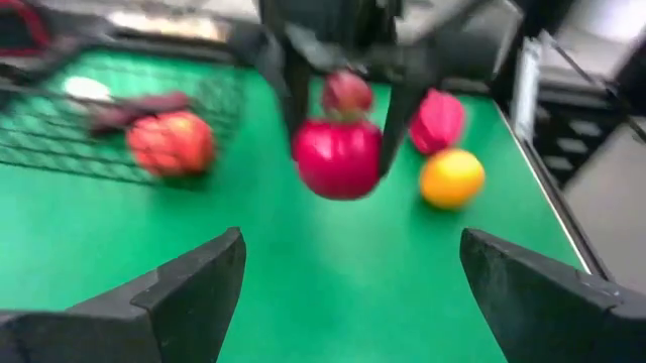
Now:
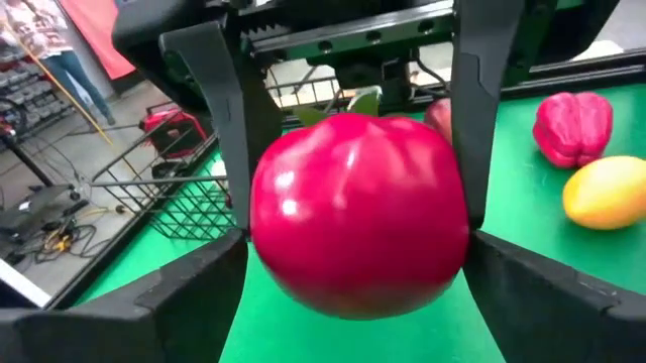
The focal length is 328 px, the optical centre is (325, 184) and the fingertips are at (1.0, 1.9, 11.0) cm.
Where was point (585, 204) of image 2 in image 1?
[435, 187]
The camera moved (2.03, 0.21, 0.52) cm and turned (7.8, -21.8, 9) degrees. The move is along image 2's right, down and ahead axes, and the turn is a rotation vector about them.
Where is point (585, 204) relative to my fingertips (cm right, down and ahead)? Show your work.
In image 1: (435, 187)
Lens distortion: small, but there's too little parallax to triangulate reliably
Depth by eye ≈ 26.4 cm
Right of the camera ≈ 21.2 cm
Down from the camera ≈ 1.6 cm
Offset = (right, down, depth) - fingertips = (21.2, 1.6, 26.4) - (1.0, 1.9, 11.0) = (20.2, -0.3, 15.4) cm
Between the fingers? no
